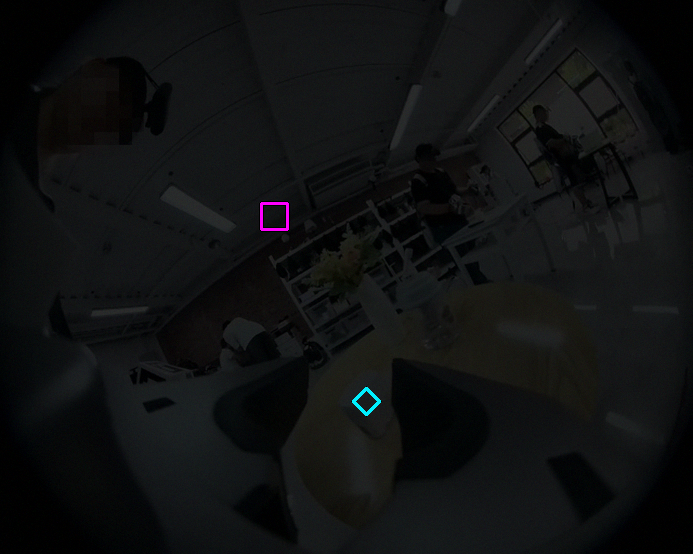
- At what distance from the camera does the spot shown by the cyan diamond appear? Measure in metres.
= 0.18
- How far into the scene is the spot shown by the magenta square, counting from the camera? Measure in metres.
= 3.10
